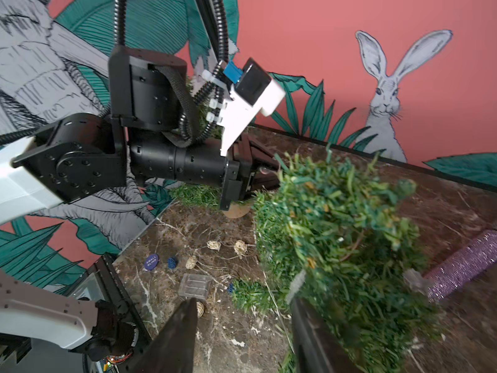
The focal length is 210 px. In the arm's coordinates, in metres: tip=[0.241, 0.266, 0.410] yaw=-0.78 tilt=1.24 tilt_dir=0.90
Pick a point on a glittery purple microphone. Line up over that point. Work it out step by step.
Glittery purple microphone: at (435, 288)
Spot straight below the gripper: below the picture
Gap right in the picture ≈ 0.244 m
Gap up in the picture ≈ 0.112 m
Picture right, in the arm's axes = (cos(yaw), sin(yaw)) = (cos(-0.78), sin(-0.78)) = (0.711, -0.703)
Picture up, in the arm's axes = (-sin(yaw), cos(yaw)) = (0.703, 0.711)
Move = gap right × picture right + gap up × picture up = 0.244 × (0.711, -0.703) + 0.112 × (0.703, 0.711) = (0.252, -0.092) m
New position = tip + move = (0.241, 0.266) + (0.252, -0.092) = (0.493, 0.174) m
Length of the move = √(0.252² + (-0.092)²) = 0.268 m
Lined up already (within 0.02 m)? 0.268 ≥ 0.02, so no
